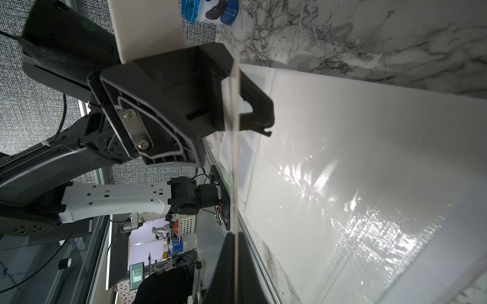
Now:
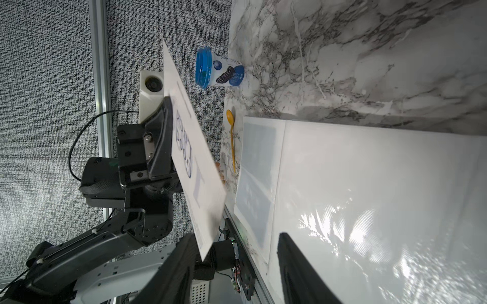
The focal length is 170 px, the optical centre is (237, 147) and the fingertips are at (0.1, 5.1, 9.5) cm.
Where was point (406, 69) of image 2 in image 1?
[404, 17]
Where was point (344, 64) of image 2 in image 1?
[344, 7]
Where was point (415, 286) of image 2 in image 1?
[357, 217]
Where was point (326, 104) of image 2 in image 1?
[318, 53]
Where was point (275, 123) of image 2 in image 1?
[265, 71]
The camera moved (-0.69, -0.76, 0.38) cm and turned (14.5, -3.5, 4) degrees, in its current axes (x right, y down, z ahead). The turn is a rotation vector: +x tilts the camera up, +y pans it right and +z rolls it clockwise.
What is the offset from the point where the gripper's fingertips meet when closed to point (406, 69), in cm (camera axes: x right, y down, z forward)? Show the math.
In image 1: (404, 17)
Lens distortion: small, but non-square pixels can throw off triangulation
Depth ≈ 13.4 cm
Right of the camera ≈ 13.4 cm
Down from the camera ≈ -5.8 cm
From the fingertips = (right, down, depth) − fingertips = (13.4, -5.8, 13.4) − (0.1, 5.1, 9.5) = (13.3, -10.9, 3.9) cm
Would the fingertips close on that exact spot? no
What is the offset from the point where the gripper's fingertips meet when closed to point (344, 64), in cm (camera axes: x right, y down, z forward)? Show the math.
In image 1: (344, 7)
Lens distortion: small, but non-square pixels can throw off triangulation
Depth ≈ 18.5 cm
Right of the camera ≈ 11.7 cm
Down from the camera ≈ -8.4 cm
From the fingertips = (right, down, depth) − fingertips = (11.7, -8.4, 18.5) − (0.1, 5.1, 9.5) = (11.6, -13.5, 9.0) cm
Would the fingertips close on that exact spot? no
